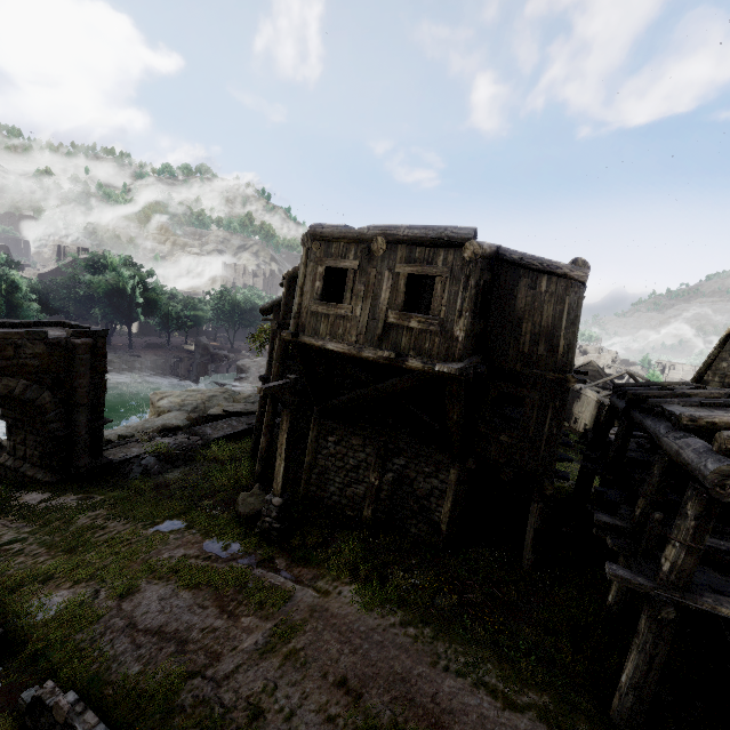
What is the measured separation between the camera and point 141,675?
621 cm

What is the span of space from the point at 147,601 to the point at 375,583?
491 centimetres

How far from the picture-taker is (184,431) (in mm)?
23150

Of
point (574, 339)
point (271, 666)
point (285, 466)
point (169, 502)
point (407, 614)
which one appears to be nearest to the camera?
point (271, 666)

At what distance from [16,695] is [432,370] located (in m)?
9.22

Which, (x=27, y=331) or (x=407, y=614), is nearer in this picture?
(x=407, y=614)

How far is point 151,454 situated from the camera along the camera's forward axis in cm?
1690

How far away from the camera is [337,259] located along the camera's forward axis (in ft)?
31.1

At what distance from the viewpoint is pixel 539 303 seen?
31.3 ft

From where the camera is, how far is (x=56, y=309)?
48.1 m

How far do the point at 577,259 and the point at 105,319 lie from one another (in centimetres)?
5514

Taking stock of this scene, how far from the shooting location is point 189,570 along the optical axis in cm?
877

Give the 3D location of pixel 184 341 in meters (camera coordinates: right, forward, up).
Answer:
(-34.33, 69.42, 4.68)

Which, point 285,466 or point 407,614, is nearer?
point 407,614

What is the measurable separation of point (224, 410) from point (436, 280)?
22.4 m

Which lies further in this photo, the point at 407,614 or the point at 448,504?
the point at 448,504

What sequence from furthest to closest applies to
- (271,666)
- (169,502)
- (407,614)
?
(169,502) > (407,614) > (271,666)

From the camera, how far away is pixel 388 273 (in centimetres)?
892

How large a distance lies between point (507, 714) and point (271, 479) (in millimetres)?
10768

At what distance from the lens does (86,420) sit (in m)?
14.1

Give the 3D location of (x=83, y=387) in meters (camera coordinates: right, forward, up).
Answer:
(-10.56, 13.72, -0.83)

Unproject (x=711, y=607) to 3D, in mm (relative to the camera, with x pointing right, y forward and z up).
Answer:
(5321, 5643, -3714)

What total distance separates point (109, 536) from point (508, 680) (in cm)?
1001
